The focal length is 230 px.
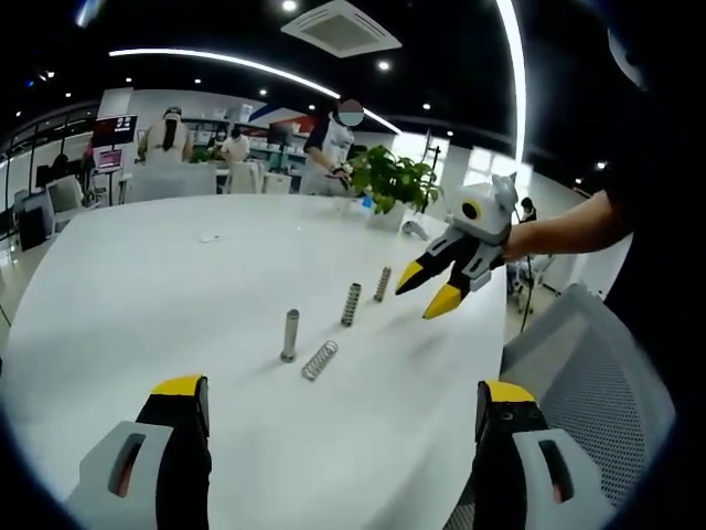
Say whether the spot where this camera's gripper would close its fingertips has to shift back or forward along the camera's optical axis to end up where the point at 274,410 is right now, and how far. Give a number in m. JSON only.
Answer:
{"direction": "forward", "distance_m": 0.048}

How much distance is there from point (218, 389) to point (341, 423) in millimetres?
110

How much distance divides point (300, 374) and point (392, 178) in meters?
0.79

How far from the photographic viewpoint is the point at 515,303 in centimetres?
280.2

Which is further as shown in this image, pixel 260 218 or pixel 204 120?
pixel 204 120

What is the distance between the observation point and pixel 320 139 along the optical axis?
140.3 cm

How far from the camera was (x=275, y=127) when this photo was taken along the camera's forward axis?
10.201 feet

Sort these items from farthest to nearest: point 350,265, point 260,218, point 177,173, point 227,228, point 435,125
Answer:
1. point 435,125
2. point 177,173
3. point 260,218
4. point 227,228
5. point 350,265

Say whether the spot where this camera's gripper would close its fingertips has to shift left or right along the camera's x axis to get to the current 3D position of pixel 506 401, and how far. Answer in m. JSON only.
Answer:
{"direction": "right", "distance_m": 0.064}

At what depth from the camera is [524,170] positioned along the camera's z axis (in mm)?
3352

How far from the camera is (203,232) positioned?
1.583 ft

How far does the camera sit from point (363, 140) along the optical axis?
16.986 ft

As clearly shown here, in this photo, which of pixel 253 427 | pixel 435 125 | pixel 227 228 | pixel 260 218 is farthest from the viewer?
pixel 435 125

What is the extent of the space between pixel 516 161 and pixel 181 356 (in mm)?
5275

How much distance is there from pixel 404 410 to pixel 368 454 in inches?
2.40

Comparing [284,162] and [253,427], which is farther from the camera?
[284,162]

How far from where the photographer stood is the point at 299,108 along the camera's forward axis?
166.76 inches

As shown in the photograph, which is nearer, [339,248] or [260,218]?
[339,248]

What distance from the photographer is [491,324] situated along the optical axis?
0.38m

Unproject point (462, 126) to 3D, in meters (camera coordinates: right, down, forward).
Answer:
(2.252, -2.918, 3.566)

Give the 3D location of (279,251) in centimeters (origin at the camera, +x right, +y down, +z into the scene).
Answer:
(-14.8, -4.7, 47.9)

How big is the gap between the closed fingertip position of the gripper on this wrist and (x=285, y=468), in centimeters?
9.4

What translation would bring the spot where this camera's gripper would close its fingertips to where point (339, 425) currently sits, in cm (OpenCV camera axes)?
(-1.2, 6.8, 4.9)

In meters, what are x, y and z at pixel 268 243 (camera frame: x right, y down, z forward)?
(-0.183, -0.067, 0.503)

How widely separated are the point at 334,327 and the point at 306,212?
70.9 centimetres

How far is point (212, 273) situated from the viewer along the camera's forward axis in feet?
1.09

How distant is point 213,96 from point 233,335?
5.06 meters
